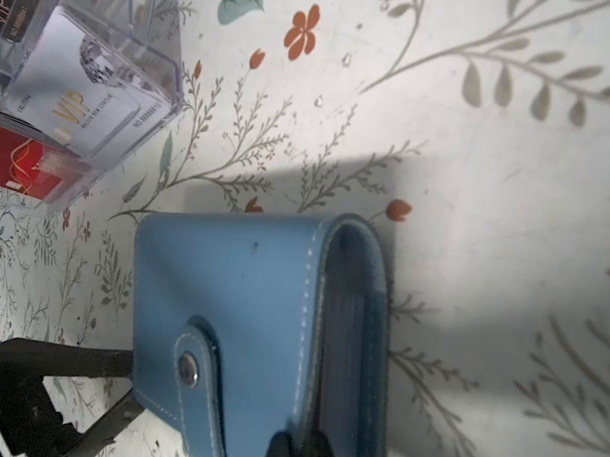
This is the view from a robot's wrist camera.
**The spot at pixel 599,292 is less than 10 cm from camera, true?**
Yes

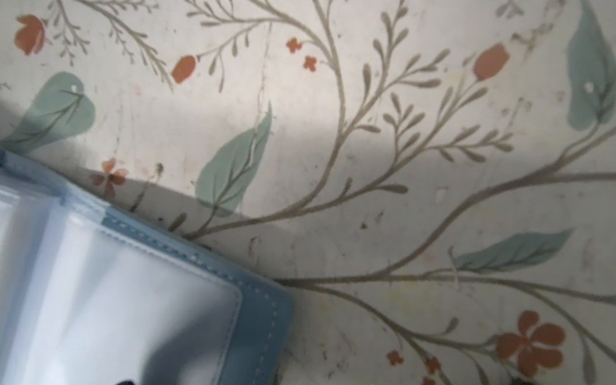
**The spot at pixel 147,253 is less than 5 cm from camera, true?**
No

